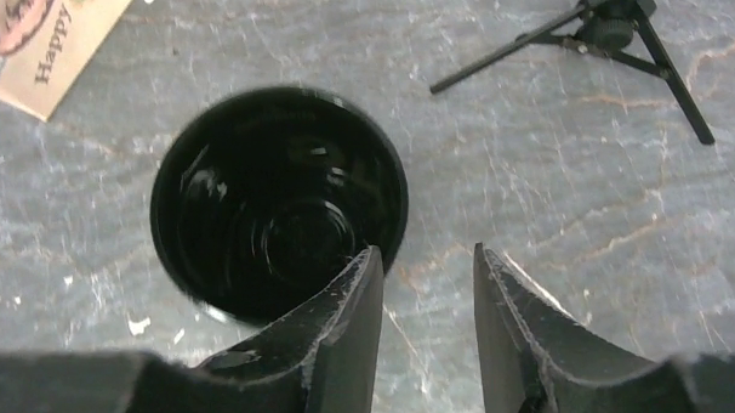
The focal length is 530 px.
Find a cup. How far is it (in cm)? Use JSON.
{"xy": [279, 186], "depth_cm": 25.4}
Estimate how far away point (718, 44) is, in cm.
37.3
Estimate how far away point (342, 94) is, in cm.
33.0
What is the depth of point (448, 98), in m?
0.34
